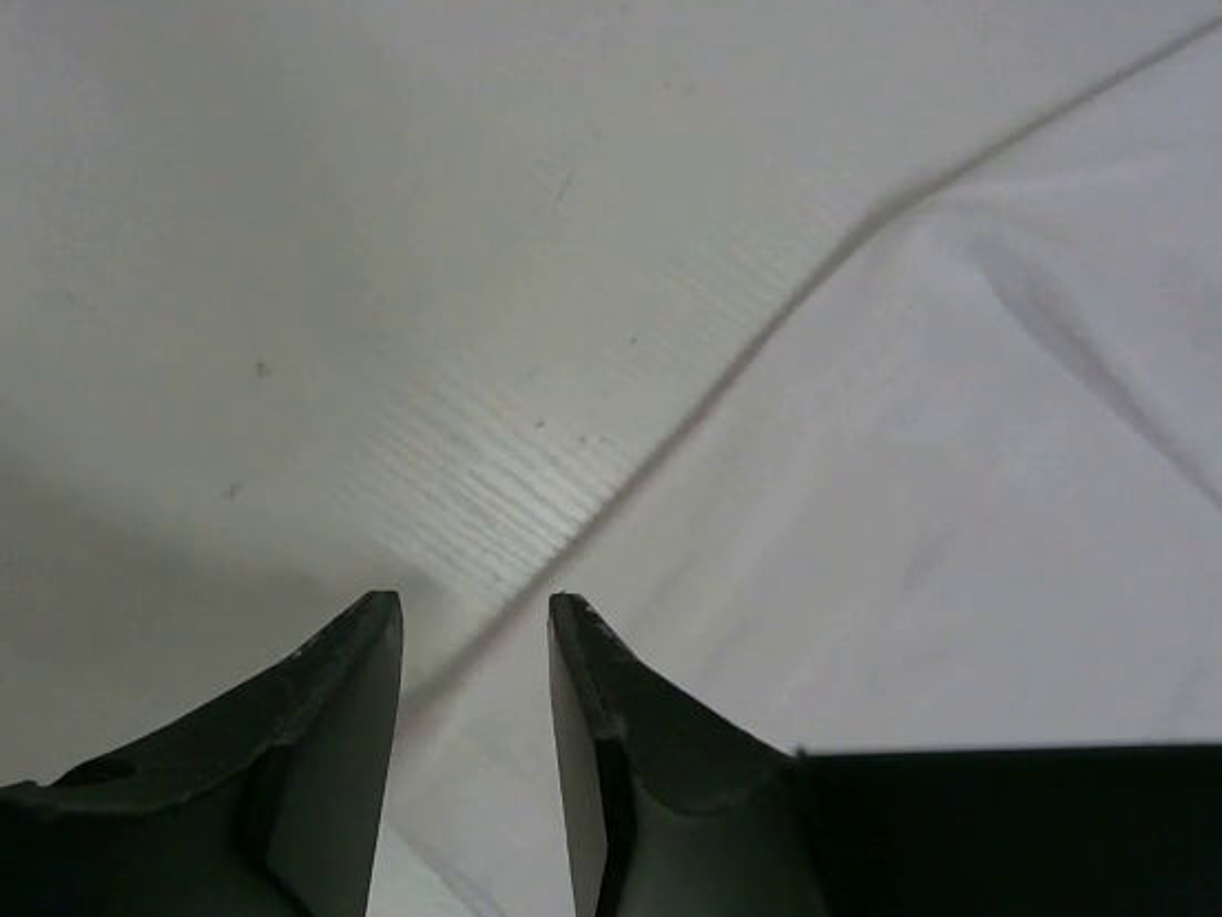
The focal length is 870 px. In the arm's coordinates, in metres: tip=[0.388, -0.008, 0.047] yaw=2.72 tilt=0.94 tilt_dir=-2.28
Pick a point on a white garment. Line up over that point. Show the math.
White garment: at (979, 483)
Spot straight below the gripper: (414, 596)
Gap right in the image ≈ 0.156 m
Gap up in the image ≈ 0.025 m
Image right, in the arm's axes = (cos(yaw), sin(yaw)) = (cos(2.72), sin(2.72)) = (-0.912, 0.409)
Image up, in the arm's axes = (-sin(yaw), cos(yaw)) = (-0.409, -0.912)
Move = gap right × image right + gap up × image up = 0.156 × (-0.912, 0.409) + 0.025 × (-0.409, -0.912) = (-0.152, 0.041) m
Goal = tip + move = (0.388, -0.008) + (-0.152, 0.041) = (0.236, 0.033) m
Length of the move = √((-0.152)² + 0.041²) = 0.157 m
Lined up already (within 0.02 m)? 0.157 ≥ 0.02, so no
